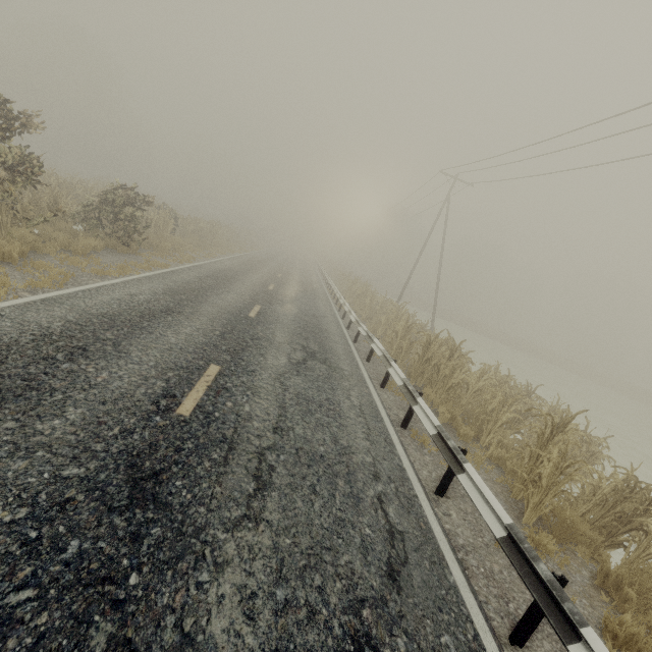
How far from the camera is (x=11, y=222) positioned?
10188 mm

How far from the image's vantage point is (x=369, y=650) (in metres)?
2.56

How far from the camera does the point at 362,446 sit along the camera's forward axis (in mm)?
5418

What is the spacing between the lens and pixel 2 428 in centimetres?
314

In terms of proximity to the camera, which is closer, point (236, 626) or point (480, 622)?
point (236, 626)

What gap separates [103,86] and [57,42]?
7.08 meters

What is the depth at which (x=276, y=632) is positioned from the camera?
94.7 inches

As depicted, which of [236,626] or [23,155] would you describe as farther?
[23,155]

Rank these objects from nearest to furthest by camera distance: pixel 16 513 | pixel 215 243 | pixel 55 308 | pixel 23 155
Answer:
pixel 16 513 < pixel 55 308 < pixel 23 155 < pixel 215 243

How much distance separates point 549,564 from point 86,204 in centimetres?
1662

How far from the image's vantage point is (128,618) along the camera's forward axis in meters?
2.15

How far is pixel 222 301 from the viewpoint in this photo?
34.3 feet

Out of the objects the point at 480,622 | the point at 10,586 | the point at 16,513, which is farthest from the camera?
the point at 480,622

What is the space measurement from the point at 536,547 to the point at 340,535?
360 centimetres

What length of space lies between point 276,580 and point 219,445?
1.70 meters

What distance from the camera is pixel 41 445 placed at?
3115 mm

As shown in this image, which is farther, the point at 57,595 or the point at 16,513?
the point at 16,513

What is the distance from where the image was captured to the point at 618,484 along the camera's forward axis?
5.73m

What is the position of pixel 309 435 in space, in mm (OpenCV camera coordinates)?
(-261, 1699, 5059)

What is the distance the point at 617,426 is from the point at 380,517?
26.7 meters

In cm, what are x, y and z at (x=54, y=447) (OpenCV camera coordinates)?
(-262, 118, 315)

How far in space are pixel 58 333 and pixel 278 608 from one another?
510 cm
